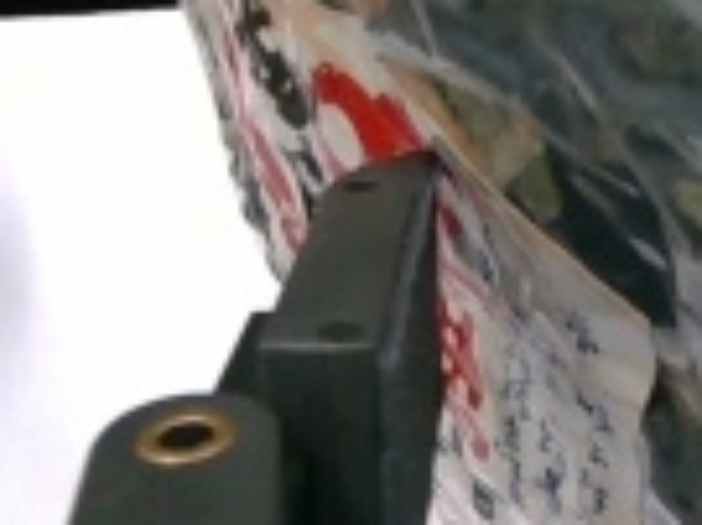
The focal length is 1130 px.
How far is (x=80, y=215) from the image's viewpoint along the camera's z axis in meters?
0.38

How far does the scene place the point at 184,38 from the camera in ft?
1.50

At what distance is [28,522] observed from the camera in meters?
0.30

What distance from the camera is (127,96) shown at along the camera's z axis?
429 millimetres
